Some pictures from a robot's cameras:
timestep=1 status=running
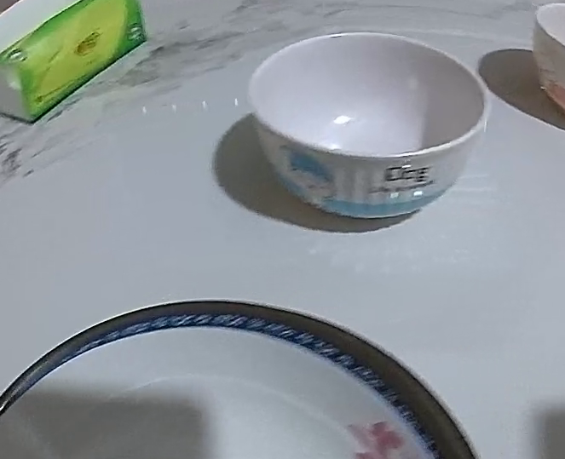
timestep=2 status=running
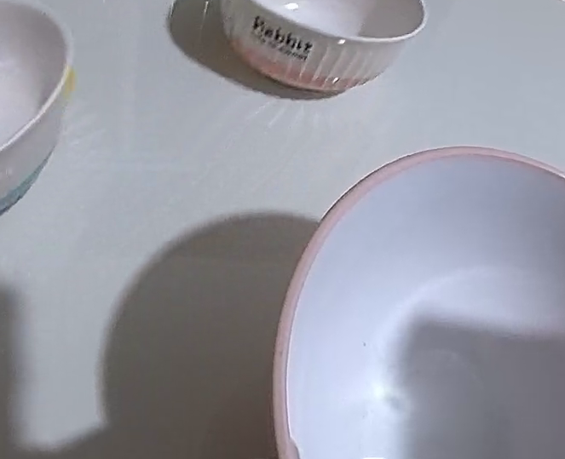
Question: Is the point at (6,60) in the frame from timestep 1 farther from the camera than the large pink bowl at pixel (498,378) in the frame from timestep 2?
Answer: yes

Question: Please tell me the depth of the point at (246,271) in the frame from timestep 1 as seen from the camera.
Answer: 24.9 centimeters

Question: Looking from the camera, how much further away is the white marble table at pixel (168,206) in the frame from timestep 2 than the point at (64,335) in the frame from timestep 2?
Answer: 4.3 centimeters

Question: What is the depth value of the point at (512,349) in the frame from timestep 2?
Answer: 17.2 centimeters

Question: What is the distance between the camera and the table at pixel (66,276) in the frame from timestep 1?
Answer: 25.8 centimeters

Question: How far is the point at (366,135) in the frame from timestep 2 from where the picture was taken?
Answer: 29.6 centimeters

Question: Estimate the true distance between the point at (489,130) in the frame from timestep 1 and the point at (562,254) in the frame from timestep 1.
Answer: 10.6 centimeters

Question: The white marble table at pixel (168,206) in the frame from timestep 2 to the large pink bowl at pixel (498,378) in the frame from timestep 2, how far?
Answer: 16.0 centimeters

